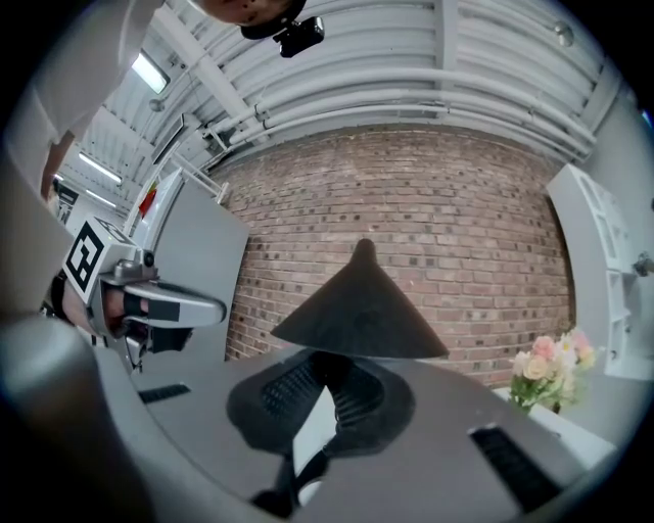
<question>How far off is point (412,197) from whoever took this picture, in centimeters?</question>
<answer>Roughly 76.5 centimeters.</answer>
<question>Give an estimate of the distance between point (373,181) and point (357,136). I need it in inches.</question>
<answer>Roughly 21.9 inches.</answer>
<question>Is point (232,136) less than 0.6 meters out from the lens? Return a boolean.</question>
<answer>False</answer>
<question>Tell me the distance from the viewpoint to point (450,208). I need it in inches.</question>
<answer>Roughly 26.9 inches.</answer>
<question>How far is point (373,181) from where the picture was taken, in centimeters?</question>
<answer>Roughly 86.5 centimeters.</answer>
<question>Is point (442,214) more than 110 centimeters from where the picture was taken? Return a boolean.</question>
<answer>False</answer>
